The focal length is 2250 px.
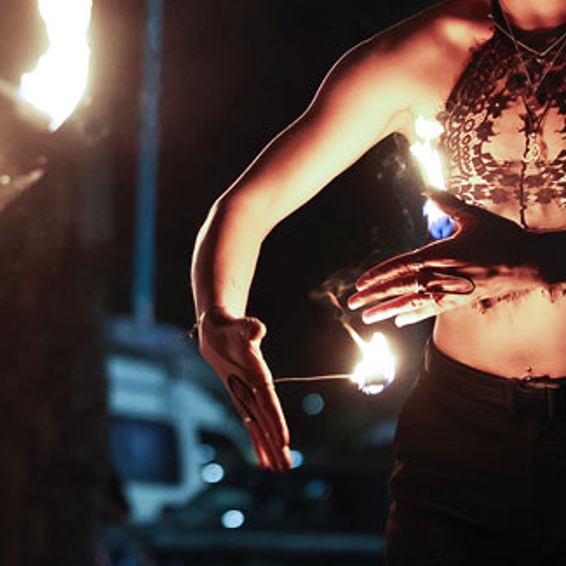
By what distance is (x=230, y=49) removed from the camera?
8.99 m

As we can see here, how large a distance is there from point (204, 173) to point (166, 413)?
7856 mm

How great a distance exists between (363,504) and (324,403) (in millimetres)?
35441

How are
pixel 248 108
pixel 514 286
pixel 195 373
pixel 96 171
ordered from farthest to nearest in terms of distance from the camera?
1. pixel 195 373
2. pixel 96 171
3. pixel 248 108
4. pixel 514 286

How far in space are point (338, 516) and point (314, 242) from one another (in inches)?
358

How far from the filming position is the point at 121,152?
419 inches

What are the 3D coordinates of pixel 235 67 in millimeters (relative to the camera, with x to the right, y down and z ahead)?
(-182, -835, 8699)

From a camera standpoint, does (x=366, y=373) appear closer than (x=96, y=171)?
Yes

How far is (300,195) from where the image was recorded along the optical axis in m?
3.67

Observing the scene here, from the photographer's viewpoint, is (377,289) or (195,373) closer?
(377,289)

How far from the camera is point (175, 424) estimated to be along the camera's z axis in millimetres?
17989

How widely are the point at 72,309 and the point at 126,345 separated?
6.76 meters

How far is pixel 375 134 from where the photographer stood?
3.72m

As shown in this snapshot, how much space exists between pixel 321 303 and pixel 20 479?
6.70 meters

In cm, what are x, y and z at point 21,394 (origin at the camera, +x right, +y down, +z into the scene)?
(-134, 57, 1148)

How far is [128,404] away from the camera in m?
17.4

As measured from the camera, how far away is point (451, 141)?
3.58 metres

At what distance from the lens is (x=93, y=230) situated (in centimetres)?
1138

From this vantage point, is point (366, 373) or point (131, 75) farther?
point (131, 75)

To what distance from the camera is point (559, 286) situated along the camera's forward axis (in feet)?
11.1

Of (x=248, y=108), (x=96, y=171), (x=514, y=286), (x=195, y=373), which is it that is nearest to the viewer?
(x=514, y=286)

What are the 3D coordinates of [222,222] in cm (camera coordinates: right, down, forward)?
(-10, -10, 361)

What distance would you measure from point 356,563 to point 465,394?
36.9 feet
